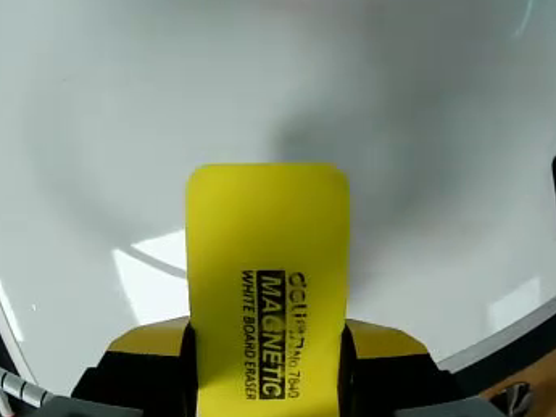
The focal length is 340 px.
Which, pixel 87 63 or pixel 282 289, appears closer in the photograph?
pixel 282 289

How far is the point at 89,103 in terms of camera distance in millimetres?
184

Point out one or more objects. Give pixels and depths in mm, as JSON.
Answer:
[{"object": "eraser", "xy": [268, 250], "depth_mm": 94}]

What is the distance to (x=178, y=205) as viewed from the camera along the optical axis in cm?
19.1

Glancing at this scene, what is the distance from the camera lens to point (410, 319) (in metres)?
0.20

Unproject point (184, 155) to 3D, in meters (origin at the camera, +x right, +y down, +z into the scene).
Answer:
(-0.054, -0.030, 0.188)

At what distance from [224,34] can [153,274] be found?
151 mm

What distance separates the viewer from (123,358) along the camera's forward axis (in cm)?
7.4

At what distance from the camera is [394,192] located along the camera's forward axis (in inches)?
7.57

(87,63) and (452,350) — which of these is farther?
(452,350)

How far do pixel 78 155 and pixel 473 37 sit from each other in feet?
0.90

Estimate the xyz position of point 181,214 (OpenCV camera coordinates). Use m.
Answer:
(-0.056, 0.004, 0.192)

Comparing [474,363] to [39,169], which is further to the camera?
[474,363]

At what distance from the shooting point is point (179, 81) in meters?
0.18

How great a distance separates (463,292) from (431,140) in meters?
0.10

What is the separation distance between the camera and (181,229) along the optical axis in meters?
0.19

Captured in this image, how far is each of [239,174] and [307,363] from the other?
5.9 centimetres

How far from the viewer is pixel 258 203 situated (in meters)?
0.10
